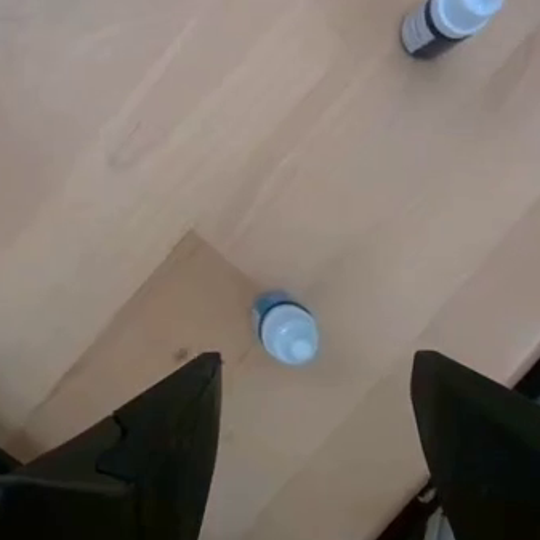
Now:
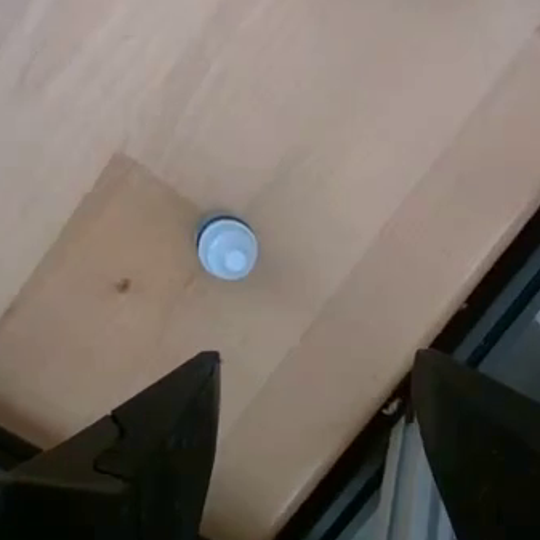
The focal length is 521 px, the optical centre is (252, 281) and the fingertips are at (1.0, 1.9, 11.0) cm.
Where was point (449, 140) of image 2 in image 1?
[498, 242]
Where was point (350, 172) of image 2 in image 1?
[402, 266]
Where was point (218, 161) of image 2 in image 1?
[282, 245]
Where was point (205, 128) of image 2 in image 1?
[274, 213]
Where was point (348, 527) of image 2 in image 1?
out of view
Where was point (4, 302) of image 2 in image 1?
[68, 362]
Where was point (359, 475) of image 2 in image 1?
out of view
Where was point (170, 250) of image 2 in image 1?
[227, 326]
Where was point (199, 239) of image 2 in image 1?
[262, 320]
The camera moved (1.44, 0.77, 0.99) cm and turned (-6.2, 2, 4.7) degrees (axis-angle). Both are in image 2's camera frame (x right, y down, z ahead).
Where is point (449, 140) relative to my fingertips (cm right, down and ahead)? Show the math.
In image 1: (498, 242)
Lens distortion: small
With the camera's turn undone = (498, 242) rotated by (6.2, -2, -4.7) degrees = (474, 166)
Parallax in y = 166 - 140 = 26 px
Pixels from centre = 166 - 281 = -115 px
Depth = (focal length * move down - pixels from centre * move ahead) / parallax = (521 * 0.77 - (-115) * 0.99) / 26 = (401.17 - (-113.85)) / 26 = 515.02 / 26 = 19.8 cm
Right of the camera = (x - centre x) * depth / focal length = (449 - 252) * 19.8 / 521 = 7.5 cm
Down from the camera = (y - centre y) * depth / focal length = (140 - 281) * 19.8 / 521 = -5.4 cm
From the fingertips = (right, down, depth) - fingertips = (7.5, -5.4, 19.8) - (1.0, 1.9, 11.0) = (6.5, -7.3, 8.8) cm
Between the fingers? no
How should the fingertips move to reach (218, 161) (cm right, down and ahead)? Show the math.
In image 1: (282, 245)
Lens distortion: small
With the camera's turn undone = (282, 245) rotated by (6.2, -2, -4.7) degrees = (259, 186)
Parallax in x = 259 - 218 = 41 px
Pixels from centre = 259 - 252 = 7 px
Depth = (focal length * move right - pixels from centre * move ahead) / parallax = (521 * 1.44 - 7 * 0.99) / 41 = (750.24 - 6.93) / 41 = 743.31 / 41 = 18.1 cm
Right of the camera = (x - centre x) * depth / focal length = (218 - 252) * 18.1 / 521 = -1.2 cm
Down from the camera = (y - centre y) * depth / focal length = (161 - 281) * 18.1 / 521 = -4.2 cm
From the fingertips = (right, down, depth) - fingertips = (-1.2, -4.2, 18.1) - (1.0, 1.9, 11.0) = (-2.2, -6.1, 7.1) cm
Between the fingers? no
